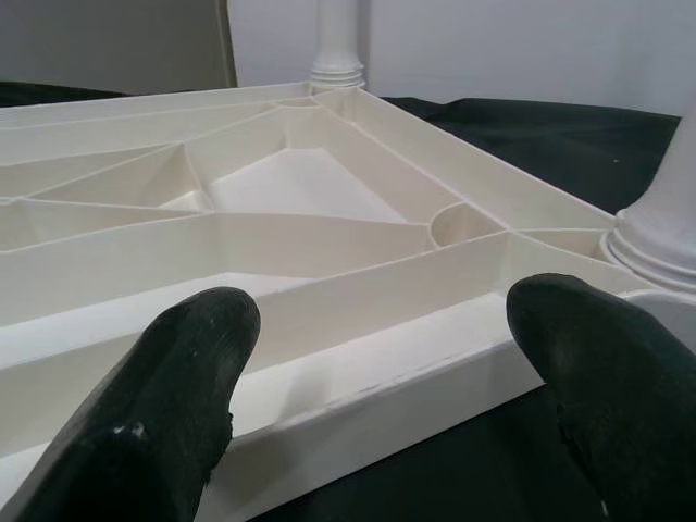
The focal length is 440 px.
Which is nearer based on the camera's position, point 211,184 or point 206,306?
point 206,306

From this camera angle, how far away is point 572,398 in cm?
7.9

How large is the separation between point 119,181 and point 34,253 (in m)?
0.085

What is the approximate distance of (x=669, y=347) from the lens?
0.066 metres

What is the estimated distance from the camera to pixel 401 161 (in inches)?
9.56

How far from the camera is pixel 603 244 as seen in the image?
0.165 metres

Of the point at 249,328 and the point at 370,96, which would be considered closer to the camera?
the point at 249,328

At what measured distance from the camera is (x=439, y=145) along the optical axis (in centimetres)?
26.7

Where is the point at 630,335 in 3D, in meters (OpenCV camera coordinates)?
(0.044, 0.013, 0.068)

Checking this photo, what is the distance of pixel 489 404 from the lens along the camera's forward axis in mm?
140

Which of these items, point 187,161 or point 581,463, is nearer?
point 581,463

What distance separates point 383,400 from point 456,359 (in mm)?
22

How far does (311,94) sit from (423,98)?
10.3 centimetres

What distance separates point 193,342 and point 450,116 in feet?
1.103

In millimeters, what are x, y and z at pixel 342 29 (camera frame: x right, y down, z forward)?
(-5, -197, 387)

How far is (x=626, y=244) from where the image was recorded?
151 mm

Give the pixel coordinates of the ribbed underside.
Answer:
(325, 228)

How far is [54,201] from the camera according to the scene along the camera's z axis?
21.6 cm
